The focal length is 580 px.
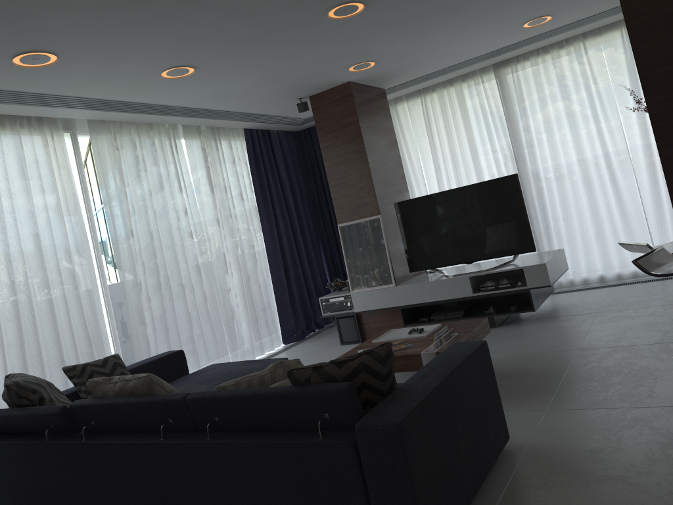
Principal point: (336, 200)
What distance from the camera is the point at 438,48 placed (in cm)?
525

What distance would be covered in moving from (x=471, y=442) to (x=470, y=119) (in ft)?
15.9

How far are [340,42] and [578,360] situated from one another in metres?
2.81

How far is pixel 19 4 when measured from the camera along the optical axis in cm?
281

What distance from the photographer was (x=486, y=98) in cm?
650

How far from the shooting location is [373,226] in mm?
5671

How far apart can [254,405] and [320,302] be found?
12.5 feet

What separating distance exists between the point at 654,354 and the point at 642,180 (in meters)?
2.80

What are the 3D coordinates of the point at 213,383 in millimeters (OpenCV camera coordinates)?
(-838, 1240, 3949)

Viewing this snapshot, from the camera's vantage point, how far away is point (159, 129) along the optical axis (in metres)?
5.73

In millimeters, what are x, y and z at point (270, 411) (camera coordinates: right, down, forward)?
(-254, 808, 2229)

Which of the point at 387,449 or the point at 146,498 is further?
the point at 146,498

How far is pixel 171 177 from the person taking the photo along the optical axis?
5756 mm

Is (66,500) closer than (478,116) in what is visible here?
Yes

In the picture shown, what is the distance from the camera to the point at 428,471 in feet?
6.44

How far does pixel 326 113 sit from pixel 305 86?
44 cm

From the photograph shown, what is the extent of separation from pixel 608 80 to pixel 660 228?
1559 millimetres

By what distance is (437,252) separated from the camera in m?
5.52

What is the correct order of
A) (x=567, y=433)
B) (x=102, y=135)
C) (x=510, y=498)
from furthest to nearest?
(x=102, y=135) > (x=567, y=433) > (x=510, y=498)

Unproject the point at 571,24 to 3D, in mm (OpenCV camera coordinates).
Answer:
(2193, -1648, 5419)

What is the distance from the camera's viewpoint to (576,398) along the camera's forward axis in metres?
3.07

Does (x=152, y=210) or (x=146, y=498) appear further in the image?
(x=152, y=210)

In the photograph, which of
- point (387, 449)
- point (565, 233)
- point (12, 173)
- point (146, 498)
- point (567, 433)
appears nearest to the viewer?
point (387, 449)
